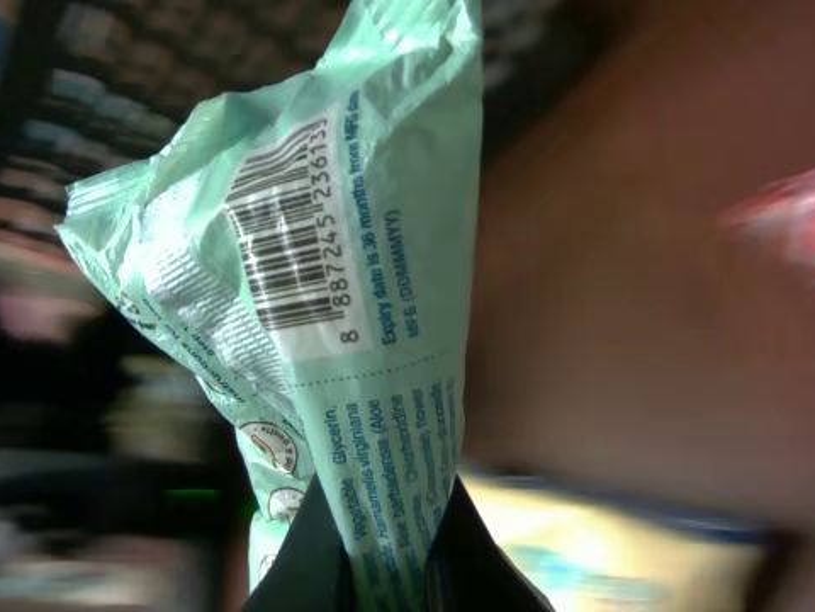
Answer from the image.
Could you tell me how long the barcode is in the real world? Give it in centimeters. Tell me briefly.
Estimated 2.8 centimeters.
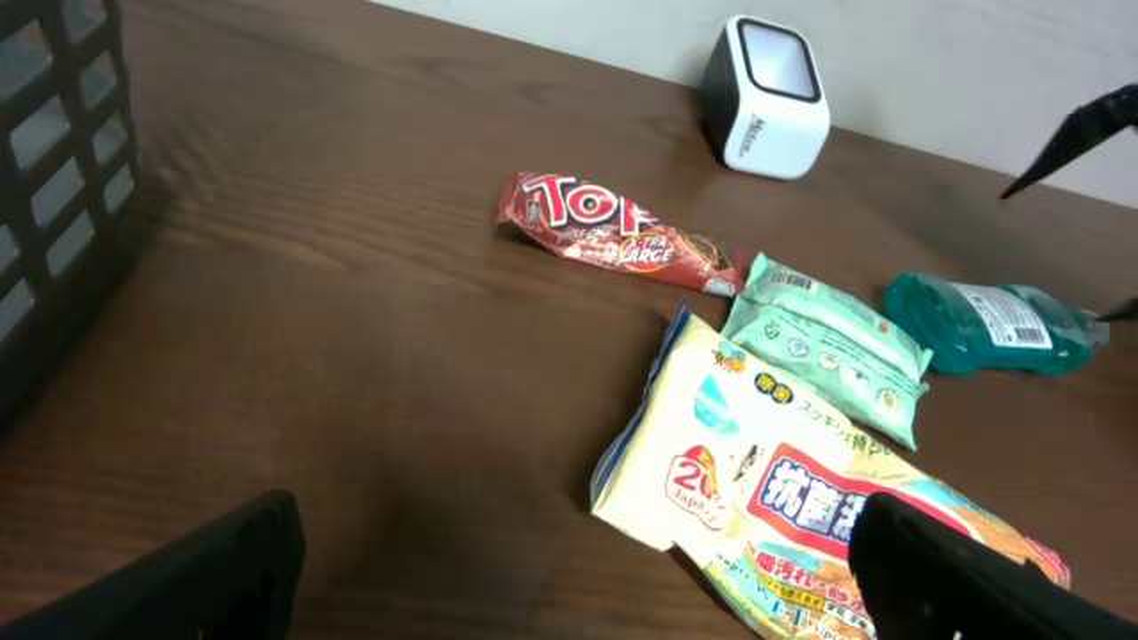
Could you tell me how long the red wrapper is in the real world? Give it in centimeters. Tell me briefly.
Estimated 15.6 centimeters.
